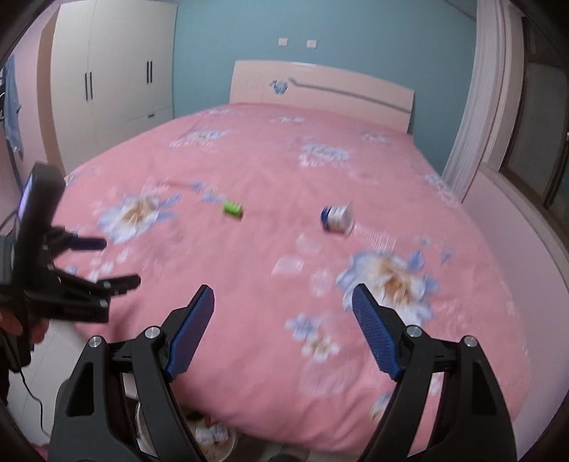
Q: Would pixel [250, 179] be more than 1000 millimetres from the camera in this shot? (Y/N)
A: N
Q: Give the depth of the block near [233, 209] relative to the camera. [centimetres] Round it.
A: About 48 centimetres from the camera.
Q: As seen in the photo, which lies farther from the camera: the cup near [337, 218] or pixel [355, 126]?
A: That's pixel [355, 126].
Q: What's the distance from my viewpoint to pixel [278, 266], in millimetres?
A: 382 millimetres.
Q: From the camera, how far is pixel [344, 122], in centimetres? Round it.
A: The depth is 153 centimetres.
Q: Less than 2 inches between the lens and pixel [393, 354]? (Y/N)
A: N
